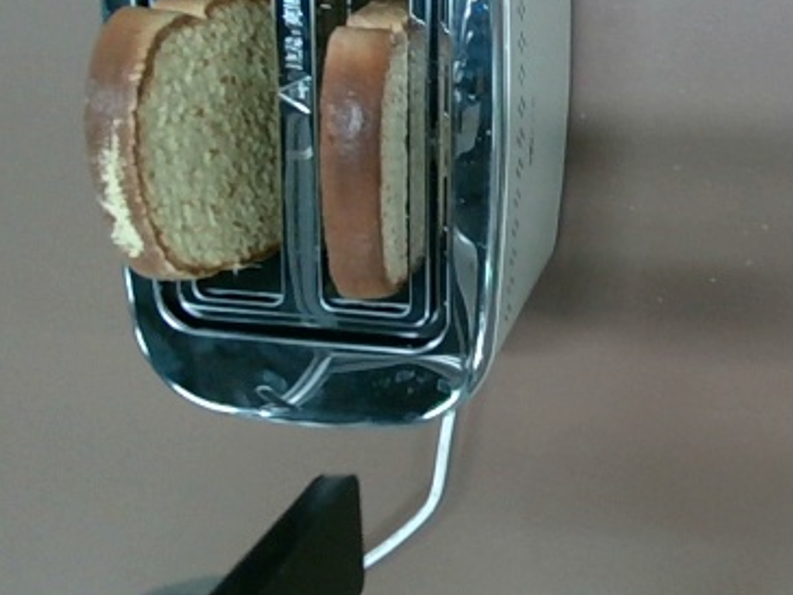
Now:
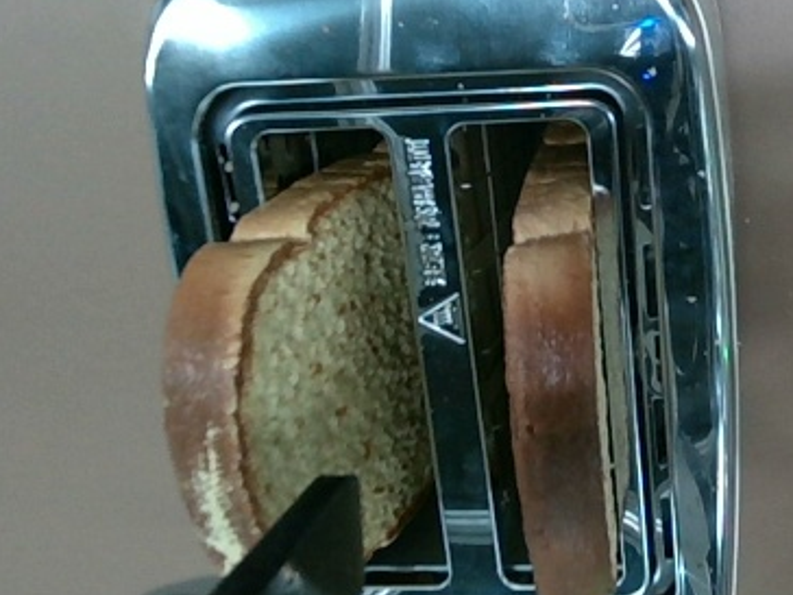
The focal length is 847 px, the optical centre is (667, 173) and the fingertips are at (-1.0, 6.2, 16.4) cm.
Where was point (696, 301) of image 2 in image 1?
[475, 99]
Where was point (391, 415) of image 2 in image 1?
[254, 175]
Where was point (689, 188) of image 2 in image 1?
[476, 16]
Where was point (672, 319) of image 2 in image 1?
[459, 113]
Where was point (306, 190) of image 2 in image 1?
out of view
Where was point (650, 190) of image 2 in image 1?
[450, 16]
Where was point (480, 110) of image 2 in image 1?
out of view
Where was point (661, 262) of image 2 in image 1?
[454, 70]
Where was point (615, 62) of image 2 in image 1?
out of view
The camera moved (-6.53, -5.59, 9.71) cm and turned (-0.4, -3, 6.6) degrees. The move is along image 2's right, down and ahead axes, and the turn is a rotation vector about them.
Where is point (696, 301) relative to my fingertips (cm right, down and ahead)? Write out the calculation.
Same point in image 1: (475, 99)
Lens distortion: small
Corrected for the turn = (475, 99) rotated by (0.4, 3, -6.6) degrees = (513, 114)
Parallax in y = 114 - 301 = -187 px
Pixels from centre = 114 - 173 = -59 px
Depth = (focal length × move down - pixels from centre × move ahead) / parallax = (847 × (-5.59) - (-59) × 9.71) / (-187) = (-4734.73 - (-572.89)) / (-187) = -4161.84 / (-187) = 22.3 cm
Right of the camera = (x - centre x) × depth / focal length = (696 - 667) × 22.3 / 847 = 0.8 cm
Down from the camera = (y - centre y) × depth / focal length = (301 - 173) × 22.3 / 847 = 3.4 cm
From the fingertips = (right, down, depth) - fingertips = (0.8, 3.4, 22.3) - (-1.0, 6.2, 16.4) = (1.8, -2.8, 5.9) cm
Between the fingers? no
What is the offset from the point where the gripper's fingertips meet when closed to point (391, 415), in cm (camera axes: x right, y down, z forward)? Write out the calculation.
Same point in image 1: (254, 175)
Lens distortion: small
Corrected for the turn = (254, 175) rotated by (0.4, 3, -6.6) degrees = (310, 213)
Parallax in y = 213 - 415 = -202 px
Pixels from centre = 213 - 173 = 40 px
Depth = (focal length × move down - pixels from centre × move ahead) / parallax = (847 × (-5.59) - 40 × 9.71) / (-202) = (-4734.73 - 388.4) / (-202) = -5123.13 / (-202) = 25.4 cm
Right of the camera = (x - centre x) × depth / focal length = (391 - 667) × 25.4 / 847 = -8.3 cm
Down from the camera = (y - centre y) × depth / focal length = (415 - 173) × 25.4 / 847 = 7.3 cm
From the fingertips = (right, down, depth) - fingertips = (-8.3, 7.3, 25.4) - (-1.0, 6.2, 16.4) = (-7.3, 1.1, 9.0) cm
Between the fingers? no
